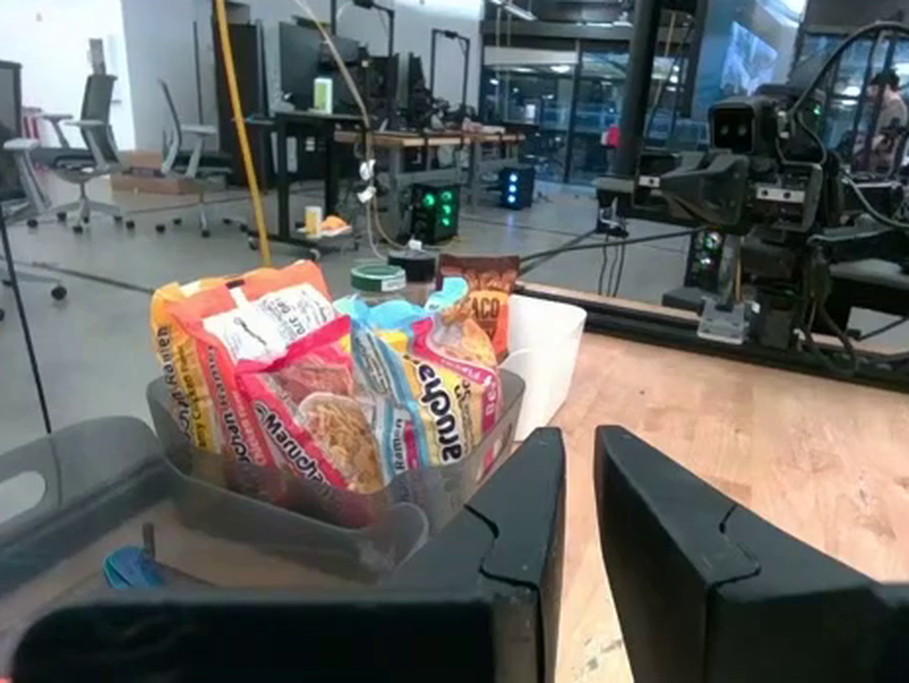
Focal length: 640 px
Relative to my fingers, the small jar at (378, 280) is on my left.
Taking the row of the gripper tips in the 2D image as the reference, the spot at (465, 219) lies above it.
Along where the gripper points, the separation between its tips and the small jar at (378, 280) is 15.6 inches.
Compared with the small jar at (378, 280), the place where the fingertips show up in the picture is lower.
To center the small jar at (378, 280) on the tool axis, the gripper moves 4.7 inches left and 3.0 inches down.
